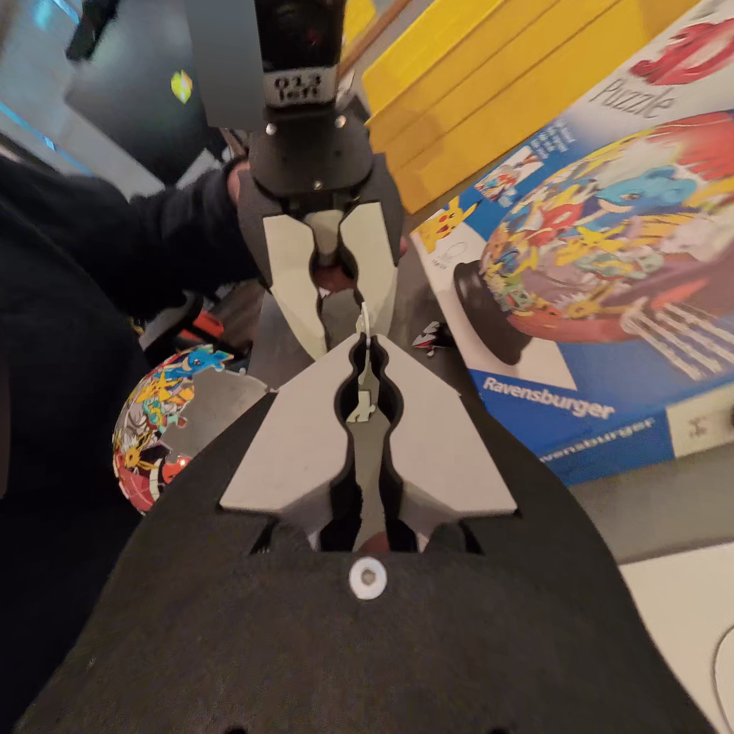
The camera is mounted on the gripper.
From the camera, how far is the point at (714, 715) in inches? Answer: 3.6 inches.
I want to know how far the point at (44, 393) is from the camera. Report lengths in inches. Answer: 8.6 inches.
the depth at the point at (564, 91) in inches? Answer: 10.0 inches.
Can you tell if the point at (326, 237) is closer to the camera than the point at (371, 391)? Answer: Yes.
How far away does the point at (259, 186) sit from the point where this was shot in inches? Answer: 7.1 inches.
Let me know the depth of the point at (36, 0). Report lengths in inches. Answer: 110.9 inches.
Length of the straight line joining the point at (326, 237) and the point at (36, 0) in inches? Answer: 202.6 inches.
